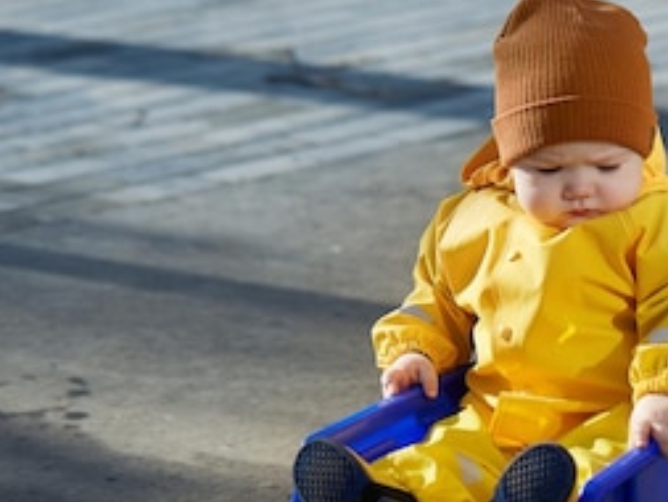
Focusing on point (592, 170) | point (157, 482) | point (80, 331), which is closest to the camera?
point (592, 170)

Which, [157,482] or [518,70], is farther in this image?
[157,482]

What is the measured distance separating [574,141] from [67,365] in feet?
6.95

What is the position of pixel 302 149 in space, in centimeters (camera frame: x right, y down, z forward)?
(-9, -30, 803)

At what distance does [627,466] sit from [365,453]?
516 mm

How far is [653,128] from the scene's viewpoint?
447cm

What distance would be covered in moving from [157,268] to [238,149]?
3.86ft

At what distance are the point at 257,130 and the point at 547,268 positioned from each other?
393cm

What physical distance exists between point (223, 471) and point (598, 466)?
4.64ft

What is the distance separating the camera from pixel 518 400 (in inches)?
174

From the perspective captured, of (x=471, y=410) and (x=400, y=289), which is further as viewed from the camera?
(x=400, y=289)

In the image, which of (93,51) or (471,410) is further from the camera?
(93,51)

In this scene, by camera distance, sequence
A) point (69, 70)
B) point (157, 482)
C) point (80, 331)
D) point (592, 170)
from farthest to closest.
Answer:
point (69, 70), point (80, 331), point (157, 482), point (592, 170)

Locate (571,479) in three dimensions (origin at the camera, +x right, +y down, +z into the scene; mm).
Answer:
(351, 338, 4023)

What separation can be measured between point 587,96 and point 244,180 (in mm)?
3419

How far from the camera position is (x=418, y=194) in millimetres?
7541

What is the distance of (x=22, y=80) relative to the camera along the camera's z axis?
28.8 ft

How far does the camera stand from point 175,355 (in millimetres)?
6257

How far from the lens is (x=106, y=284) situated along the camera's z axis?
6787mm

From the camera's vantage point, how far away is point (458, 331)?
4616 mm

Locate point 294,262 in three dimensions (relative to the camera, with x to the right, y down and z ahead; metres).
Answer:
(-0.10, 0.03, 6.98)

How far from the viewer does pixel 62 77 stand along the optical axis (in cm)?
881

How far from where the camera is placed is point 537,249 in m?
4.40
